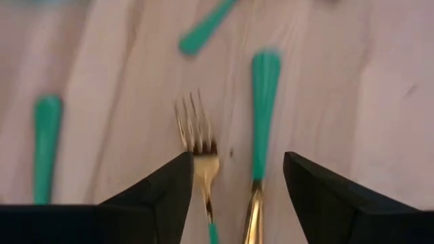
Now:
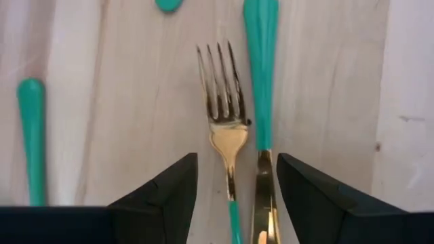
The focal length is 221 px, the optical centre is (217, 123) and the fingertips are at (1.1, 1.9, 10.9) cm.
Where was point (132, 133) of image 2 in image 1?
[144, 153]
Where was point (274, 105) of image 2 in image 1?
[272, 141]
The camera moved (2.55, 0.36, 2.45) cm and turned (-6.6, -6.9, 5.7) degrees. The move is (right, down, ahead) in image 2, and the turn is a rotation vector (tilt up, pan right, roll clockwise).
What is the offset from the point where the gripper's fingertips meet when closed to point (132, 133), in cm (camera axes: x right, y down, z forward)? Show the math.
In image 1: (144, 153)
Lens distortion: small
With the camera's turn undone = (144, 153) rotated by (6.6, 6.9, -5.7) degrees = (175, 132)
Disparity in x = 175 − 132 = 43 px
Pixels from centre = 175 − 217 = -42 px
Depth = (focal length × move right − pixels from centre × move ahead) / disparity = (221 × 2.55 − (-42) × 2.45) / 43 = (563.55 − (-102.9)) / 43 = 666.45 / 43 = 15.5 cm
Right of the camera = (x − centre x) × depth / focal length = (132 − 217) × 15.5 / 221 = -6.0 cm
Down from the camera = (y − centre y) × depth / focal length = (133 − 123) × 15.5 / 221 = 0.7 cm
Offset = (right, down, depth) − fingertips = (-6.0, 0.7, 15.5) − (1.1, 1.9, 10.9) = (-7.1, -1.2, 4.6) cm
If I closed now, would that point be between the fingertips? no
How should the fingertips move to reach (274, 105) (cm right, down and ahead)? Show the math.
In image 1: (272, 141)
Lens distortion: small
With the camera's turn undone = (272, 141) rotated by (6.6, 6.9, -5.7) degrees = (301, 109)
Disparity in x = 301 − 274 = 27 px
Pixels from centre = 301 − 217 = 84 px
Depth = (focal length × move right − pixels from centre × move ahead) / disparity = (221 × 2.55 − 84 × 2.45) / 27 = (563.55 − 205.8) / 27 = 357.75 / 27 = 13.2 cm
Right of the camera = (x − centre x) × depth / focal length = (274 − 217) × 13.2 / 221 = 3.4 cm
Down from the camera = (y − centre y) × depth / focal length = (105 − 123) × 13.2 / 221 = -1.1 cm
Offset = (right, down, depth) − fingertips = (3.4, -1.1, 13.2) − (1.1, 1.9, 10.9) = (2.3, -3.0, 2.3) cm
If I closed now, would that point be between the fingertips? no
